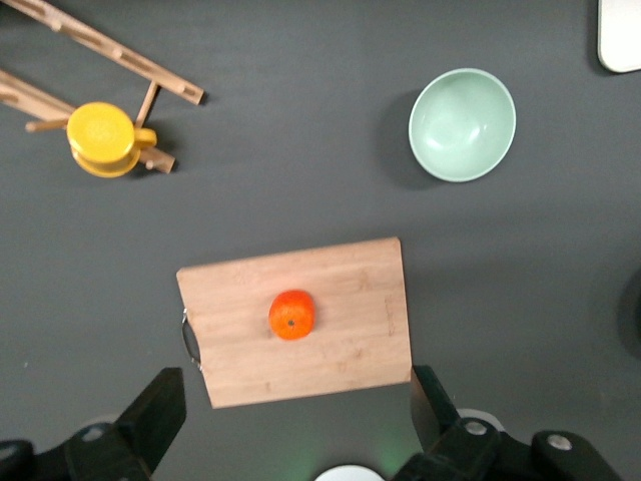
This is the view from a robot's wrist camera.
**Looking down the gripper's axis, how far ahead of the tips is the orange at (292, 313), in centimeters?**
36.2

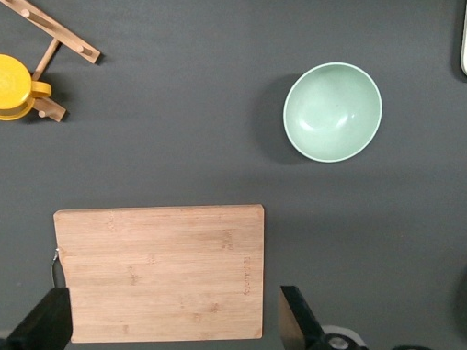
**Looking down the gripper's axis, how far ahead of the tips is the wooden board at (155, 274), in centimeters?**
40.9

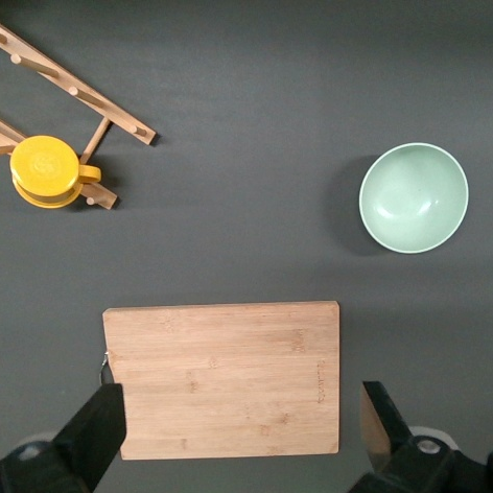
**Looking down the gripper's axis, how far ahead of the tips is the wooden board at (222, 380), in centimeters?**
41.0

